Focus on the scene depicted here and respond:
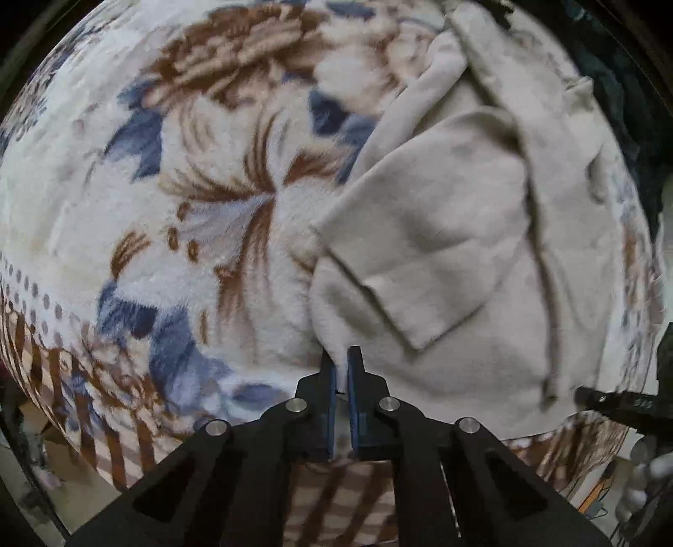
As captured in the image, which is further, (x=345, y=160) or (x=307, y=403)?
(x=345, y=160)

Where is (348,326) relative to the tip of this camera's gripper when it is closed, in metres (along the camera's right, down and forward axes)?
(0.007, -0.018, -0.015)

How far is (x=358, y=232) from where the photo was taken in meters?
0.11

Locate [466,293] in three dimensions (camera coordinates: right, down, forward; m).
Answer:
(0.063, 0.001, 0.112)

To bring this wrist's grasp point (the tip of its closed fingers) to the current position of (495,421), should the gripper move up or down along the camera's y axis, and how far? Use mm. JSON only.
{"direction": "down", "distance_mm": 50}

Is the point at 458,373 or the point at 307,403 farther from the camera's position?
the point at 458,373

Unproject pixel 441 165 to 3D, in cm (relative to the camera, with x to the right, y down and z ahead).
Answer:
(5.1, -6.0, 10.8)

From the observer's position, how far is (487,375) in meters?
0.12

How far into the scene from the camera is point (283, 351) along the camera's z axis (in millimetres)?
116

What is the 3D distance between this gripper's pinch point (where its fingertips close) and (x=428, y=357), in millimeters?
48

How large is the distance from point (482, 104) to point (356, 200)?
0.12m

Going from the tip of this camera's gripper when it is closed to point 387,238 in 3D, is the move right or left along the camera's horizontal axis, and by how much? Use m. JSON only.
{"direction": "right", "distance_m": 0.024}

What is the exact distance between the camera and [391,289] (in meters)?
0.11

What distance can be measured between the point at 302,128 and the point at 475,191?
9.6cm

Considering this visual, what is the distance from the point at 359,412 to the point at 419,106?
0.487ft

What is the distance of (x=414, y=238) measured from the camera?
11.1cm

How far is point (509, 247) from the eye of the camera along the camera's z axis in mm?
119

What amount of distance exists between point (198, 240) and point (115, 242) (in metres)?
0.06

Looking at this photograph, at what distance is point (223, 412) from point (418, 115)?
0.19 meters

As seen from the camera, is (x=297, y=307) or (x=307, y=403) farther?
(x=297, y=307)

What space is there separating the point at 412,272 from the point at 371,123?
0.09 metres

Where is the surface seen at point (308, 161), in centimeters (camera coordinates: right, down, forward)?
(-1.3, -6.3, 11.7)

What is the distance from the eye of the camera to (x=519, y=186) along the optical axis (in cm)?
11.7

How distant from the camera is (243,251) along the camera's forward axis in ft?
0.37

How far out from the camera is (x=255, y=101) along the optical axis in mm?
113
